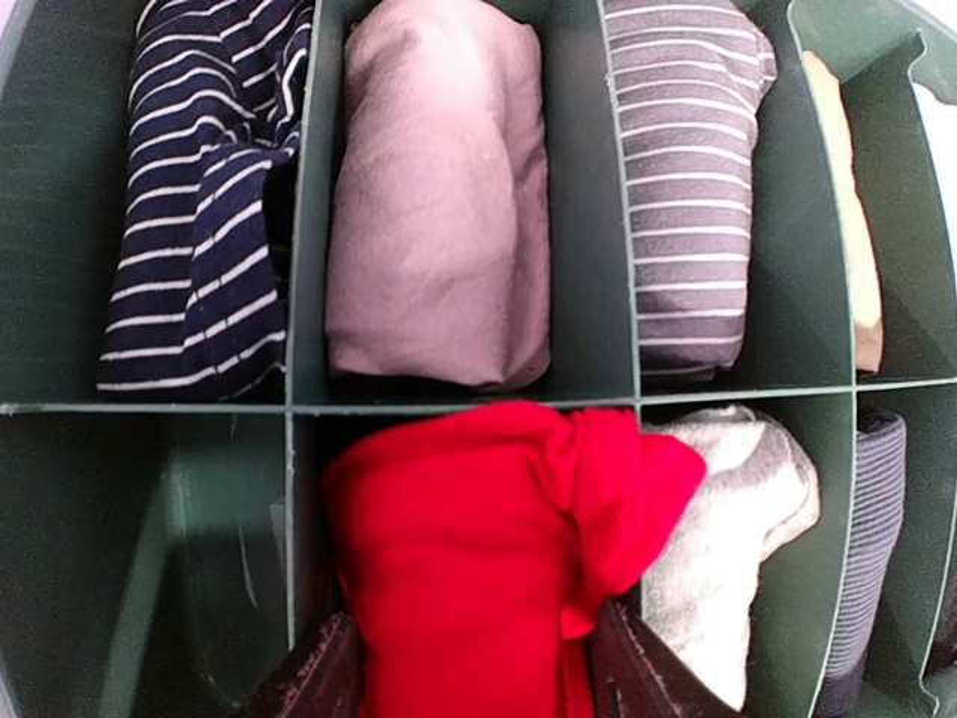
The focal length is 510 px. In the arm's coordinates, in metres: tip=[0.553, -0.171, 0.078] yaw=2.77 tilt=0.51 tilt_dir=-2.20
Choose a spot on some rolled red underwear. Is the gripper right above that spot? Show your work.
Rolled red underwear: at (479, 554)
Going straight down, the gripper lands at: (478, 633)
Error right in the picture: about -0.002 m
Error up in the picture: about 0.023 m
Picture right, in the arm's axes = (cos(yaw), sin(yaw)) = (cos(2.77), sin(2.77)) = (-0.932, 0.363)
Picture up, in the arm's axes = (-sin(yaw), cos(yaw)) = (-0.363, -0.932)
Move = error right * picture right + error up * picture up = -0.002 * (-0.932, 0.363) + 0.023 * (-0.363, -0.932) = (-0.006, -0.022) m
Goal = tip + move = (0.553, -0.171) + (-0.006, -0.022) = (0.547, -0.193) m
Distance to move = sqrt((-0.006)^2 + (-0.022)^2) = 0.023 m
Lined up (within 0.02 m)? 0.023 >= 0.02, so no
